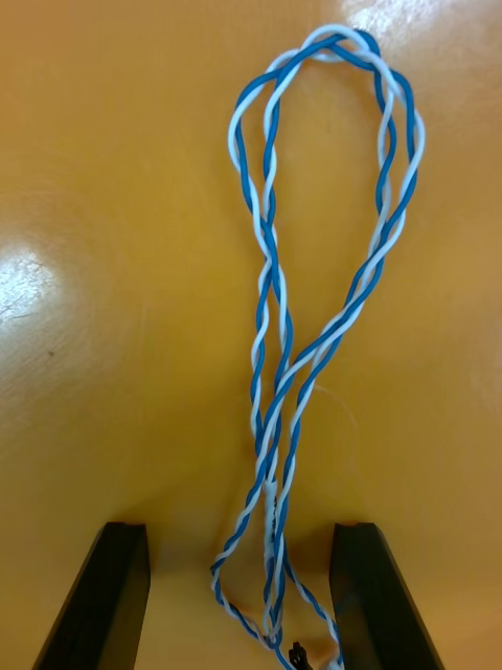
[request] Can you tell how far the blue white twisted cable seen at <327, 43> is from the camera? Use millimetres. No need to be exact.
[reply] 64 mm
